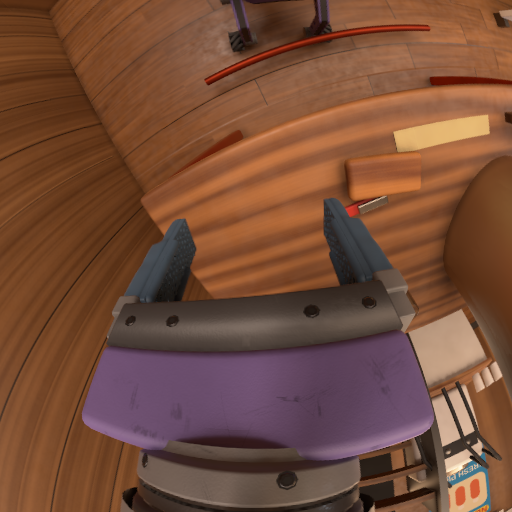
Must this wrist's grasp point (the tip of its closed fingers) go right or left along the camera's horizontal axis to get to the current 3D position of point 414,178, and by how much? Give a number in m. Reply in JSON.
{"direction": "right", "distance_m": 0.223}

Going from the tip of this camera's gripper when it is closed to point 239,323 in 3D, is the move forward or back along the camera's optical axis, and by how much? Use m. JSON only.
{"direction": "back", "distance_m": 0.090}

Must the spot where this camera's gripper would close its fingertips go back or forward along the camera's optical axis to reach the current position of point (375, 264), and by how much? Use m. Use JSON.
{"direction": "back", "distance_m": 0.069}

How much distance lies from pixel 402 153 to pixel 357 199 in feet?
0.312

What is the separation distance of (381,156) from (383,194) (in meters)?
0.054

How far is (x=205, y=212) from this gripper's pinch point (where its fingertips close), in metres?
0.193

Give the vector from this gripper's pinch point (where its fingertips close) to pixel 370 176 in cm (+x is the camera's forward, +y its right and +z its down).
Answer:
(9.9, 15.0, -8.3)

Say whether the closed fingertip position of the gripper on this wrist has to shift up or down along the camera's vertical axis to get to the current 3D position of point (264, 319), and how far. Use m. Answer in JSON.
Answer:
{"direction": "down", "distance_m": 0.040}

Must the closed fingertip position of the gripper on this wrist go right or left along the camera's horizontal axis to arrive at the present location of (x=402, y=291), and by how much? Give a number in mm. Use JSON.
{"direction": "right", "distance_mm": 56}

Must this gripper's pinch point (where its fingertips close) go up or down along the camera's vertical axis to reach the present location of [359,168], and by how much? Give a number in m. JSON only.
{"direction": "up", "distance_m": 0.090}

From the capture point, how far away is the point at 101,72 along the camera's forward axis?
26.24 inches

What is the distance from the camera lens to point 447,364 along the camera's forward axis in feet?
3.088

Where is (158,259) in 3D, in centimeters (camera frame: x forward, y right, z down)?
(11.3, -5.3, 0.2)

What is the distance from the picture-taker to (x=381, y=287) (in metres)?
0.062

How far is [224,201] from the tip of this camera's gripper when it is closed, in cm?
17.5

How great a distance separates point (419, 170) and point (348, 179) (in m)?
0.112

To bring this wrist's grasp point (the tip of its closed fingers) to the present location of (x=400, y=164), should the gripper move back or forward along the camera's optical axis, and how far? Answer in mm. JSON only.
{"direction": "forward", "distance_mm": 83}

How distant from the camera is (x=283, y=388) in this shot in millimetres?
44

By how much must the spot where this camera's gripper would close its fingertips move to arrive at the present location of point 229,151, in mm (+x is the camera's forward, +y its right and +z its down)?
(115, -34, -115)

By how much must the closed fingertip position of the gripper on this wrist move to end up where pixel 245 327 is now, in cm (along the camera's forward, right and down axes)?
(-9.2, -0.3, 4.2)
